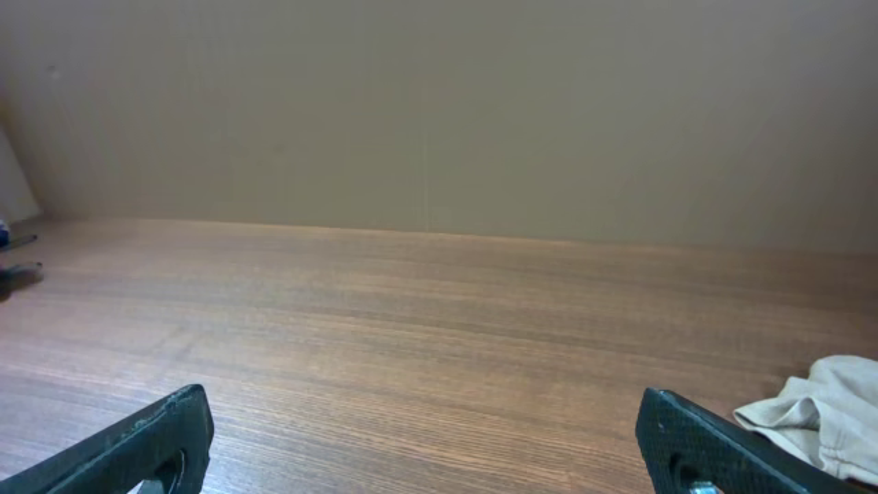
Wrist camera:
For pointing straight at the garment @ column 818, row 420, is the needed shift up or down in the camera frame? Down.
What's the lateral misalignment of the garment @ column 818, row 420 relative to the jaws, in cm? Right: 24.8 centimetres.
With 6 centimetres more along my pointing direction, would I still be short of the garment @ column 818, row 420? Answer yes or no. Yes.
